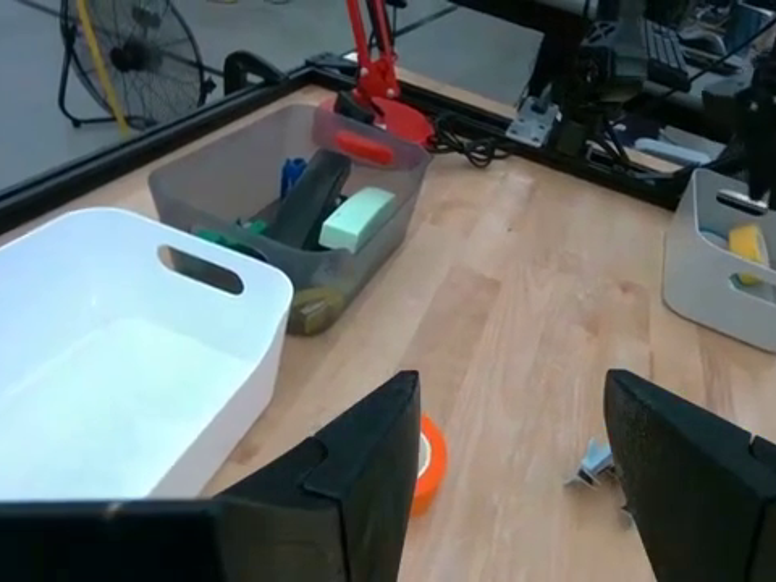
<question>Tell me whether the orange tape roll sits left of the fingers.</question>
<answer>yes</answer>
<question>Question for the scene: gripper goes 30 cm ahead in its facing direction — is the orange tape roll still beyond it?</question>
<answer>no</answer>
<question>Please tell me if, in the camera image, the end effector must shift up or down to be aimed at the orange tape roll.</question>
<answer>down</answer>
